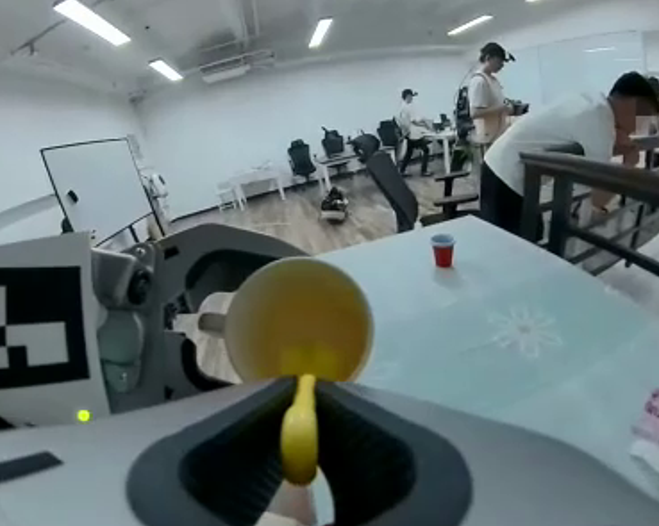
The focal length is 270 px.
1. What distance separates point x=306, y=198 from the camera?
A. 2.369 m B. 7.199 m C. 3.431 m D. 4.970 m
D
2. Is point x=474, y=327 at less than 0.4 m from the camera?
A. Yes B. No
B
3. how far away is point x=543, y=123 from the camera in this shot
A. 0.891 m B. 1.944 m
A
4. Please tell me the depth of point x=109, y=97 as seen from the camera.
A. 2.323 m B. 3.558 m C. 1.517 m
B
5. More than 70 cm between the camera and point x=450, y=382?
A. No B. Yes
A
